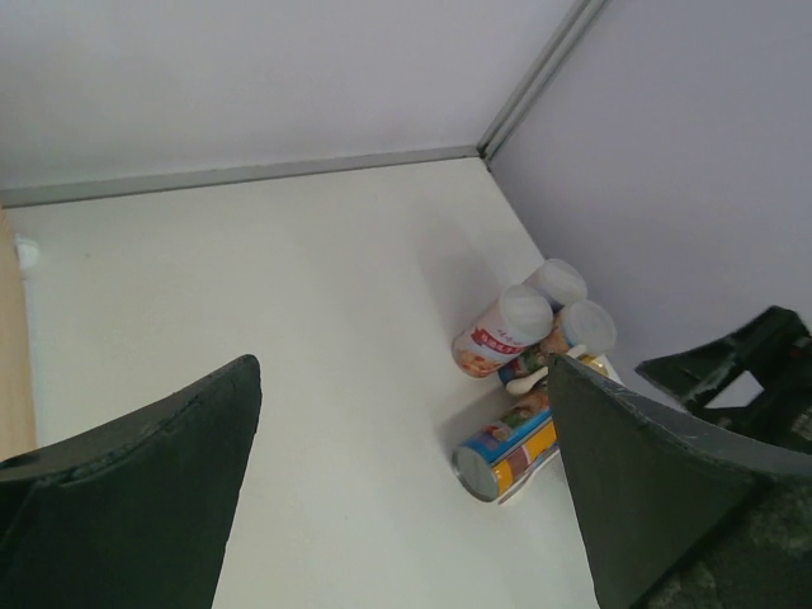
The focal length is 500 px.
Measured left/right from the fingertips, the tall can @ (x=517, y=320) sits 11.7 centimeters to the right.
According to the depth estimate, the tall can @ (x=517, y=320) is 52.1 centimeters from the camera.
